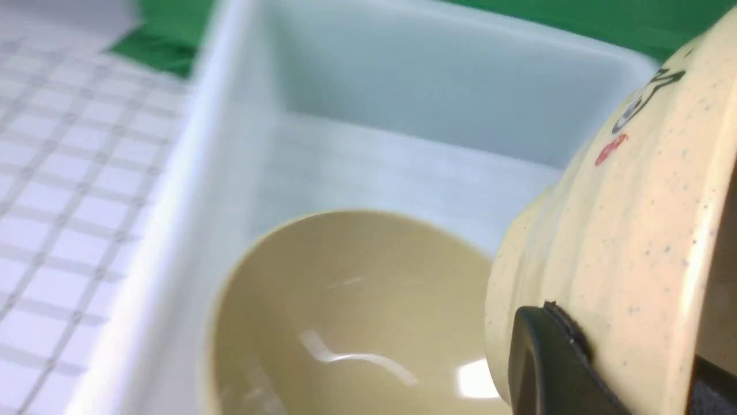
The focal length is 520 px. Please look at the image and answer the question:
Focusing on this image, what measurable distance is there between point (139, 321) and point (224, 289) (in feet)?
0.140

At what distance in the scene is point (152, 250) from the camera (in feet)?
0.916

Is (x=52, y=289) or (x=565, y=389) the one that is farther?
(x=52, y=289)

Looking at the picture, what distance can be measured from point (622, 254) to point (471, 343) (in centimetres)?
27.4

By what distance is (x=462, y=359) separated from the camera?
1.167 feet

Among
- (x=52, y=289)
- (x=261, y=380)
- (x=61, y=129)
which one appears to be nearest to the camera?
(x=261, y=380)

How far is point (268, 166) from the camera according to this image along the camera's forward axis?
0.539 m

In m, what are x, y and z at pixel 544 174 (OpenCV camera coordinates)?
(0.211, -0.048, 0.634)

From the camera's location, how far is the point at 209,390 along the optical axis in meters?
0.233

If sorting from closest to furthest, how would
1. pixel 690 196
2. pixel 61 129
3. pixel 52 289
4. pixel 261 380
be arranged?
pixel 690 196 → pixel 261 380 → pixel 52 289 → pixel 61 129

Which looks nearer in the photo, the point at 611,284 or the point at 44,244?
the point at 611,284

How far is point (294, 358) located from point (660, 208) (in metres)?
0.271

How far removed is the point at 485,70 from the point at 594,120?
0.137 m

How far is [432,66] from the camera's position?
0.549 m

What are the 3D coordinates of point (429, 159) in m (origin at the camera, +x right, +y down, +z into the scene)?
(0.069, -0.064, 0.607)

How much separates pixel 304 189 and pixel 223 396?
0.306 m

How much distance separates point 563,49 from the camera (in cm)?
52.2

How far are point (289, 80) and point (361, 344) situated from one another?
328mm

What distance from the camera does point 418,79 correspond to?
0.564 m

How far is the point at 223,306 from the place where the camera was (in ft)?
0.860

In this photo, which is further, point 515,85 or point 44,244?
point 515,85

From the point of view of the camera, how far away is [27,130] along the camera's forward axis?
503mm

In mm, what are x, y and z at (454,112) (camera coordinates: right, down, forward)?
(95, -115, 589)
